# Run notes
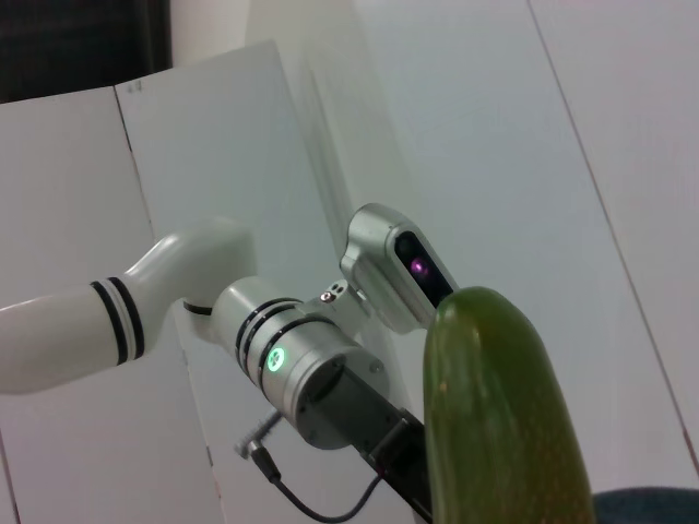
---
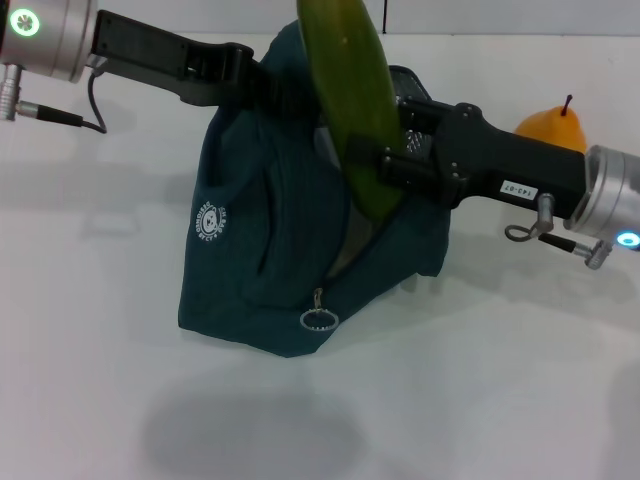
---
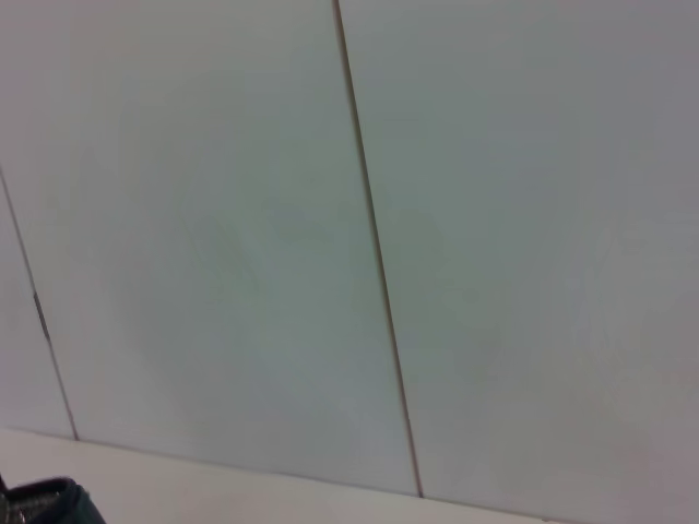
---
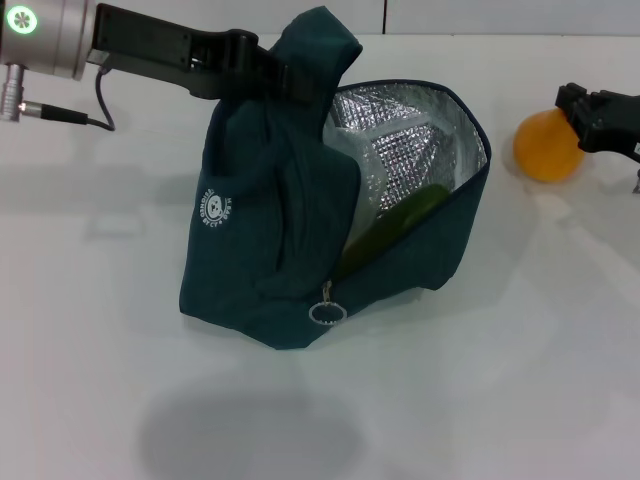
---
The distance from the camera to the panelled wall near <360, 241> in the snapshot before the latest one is 41.1 centimetres.
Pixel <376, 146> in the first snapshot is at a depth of 96.1 centimetres.
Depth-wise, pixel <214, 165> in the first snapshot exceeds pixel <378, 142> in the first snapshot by 22.1 centimetres.
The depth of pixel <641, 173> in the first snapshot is 54.3 centimetres.
